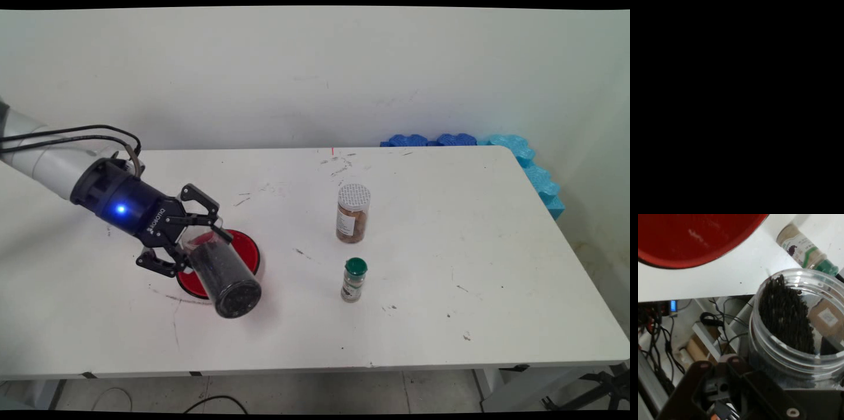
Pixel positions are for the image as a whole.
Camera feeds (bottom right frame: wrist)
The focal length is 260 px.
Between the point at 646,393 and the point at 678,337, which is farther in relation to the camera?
the point at 678,337

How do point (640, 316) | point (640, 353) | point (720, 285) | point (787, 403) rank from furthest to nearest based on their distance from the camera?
point (640, 316)
point (640, 353)
point (720, 285)
point (787, 403)

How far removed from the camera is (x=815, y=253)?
38.1cm

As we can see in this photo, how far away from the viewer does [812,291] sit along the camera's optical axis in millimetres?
180

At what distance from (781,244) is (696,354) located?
140.8 cm

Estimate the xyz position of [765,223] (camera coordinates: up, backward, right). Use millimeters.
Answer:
(129, -359, 33)

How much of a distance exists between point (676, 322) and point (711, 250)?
125.9cm

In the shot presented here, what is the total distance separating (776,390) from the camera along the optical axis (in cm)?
10.5

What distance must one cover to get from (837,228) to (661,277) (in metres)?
0.393

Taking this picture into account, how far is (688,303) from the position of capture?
135.8 centimetres

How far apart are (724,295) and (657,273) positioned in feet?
0.515

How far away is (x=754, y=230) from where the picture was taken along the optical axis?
0.799 feet

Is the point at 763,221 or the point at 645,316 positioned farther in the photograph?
the point at 645,316

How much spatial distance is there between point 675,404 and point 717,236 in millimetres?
172

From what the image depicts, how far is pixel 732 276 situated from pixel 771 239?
8.3cm

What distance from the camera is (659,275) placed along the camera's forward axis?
304 mm

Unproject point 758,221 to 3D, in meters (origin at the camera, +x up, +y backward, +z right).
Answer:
(0.087, -0.239, 0.016)

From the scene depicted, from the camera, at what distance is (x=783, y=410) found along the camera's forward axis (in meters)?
0.093

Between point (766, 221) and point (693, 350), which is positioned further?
point (693, 350)

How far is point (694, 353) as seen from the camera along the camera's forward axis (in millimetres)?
1724

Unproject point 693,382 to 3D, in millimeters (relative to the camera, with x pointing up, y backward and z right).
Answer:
(-31, -122, -22)

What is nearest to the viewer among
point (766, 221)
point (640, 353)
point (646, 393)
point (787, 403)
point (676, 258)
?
point (787, 403)

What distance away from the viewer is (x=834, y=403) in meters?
0.107
